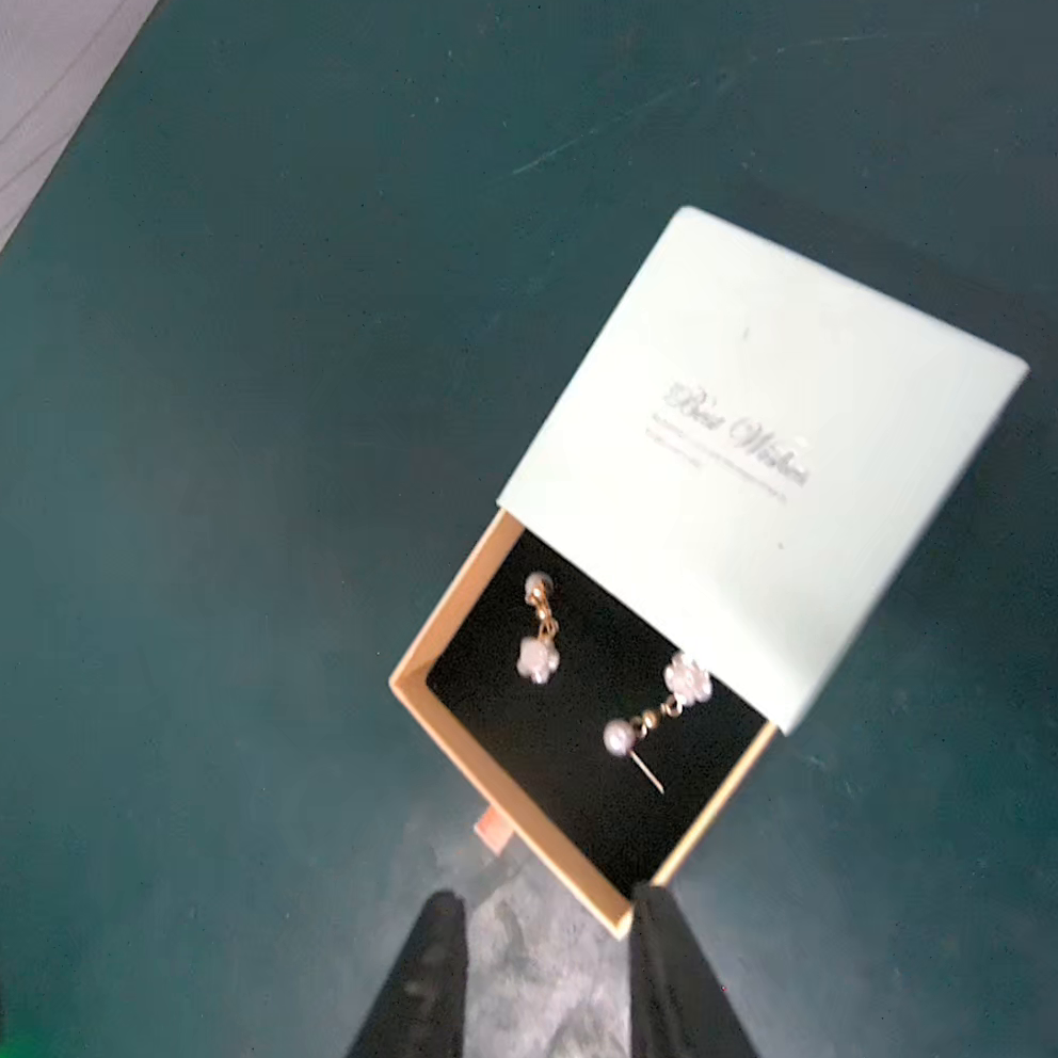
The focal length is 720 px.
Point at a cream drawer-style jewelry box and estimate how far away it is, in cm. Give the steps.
Location: (771, 418)
Edges: (508, 826), (857, 283)
Span in pixels = sqrt((857 - 508)^2 + (826 - 283)^2) = 645 px
True span ≈ 15.8 cm
Distance from the camera = focal length * true span / span in pixels = 720 * 15.8 / 645 = 17.6 cm
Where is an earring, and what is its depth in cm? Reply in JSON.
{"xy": [536, 650], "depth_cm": 20.9}
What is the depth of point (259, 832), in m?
0.255
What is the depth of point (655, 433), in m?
0.184
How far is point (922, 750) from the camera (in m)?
0.182
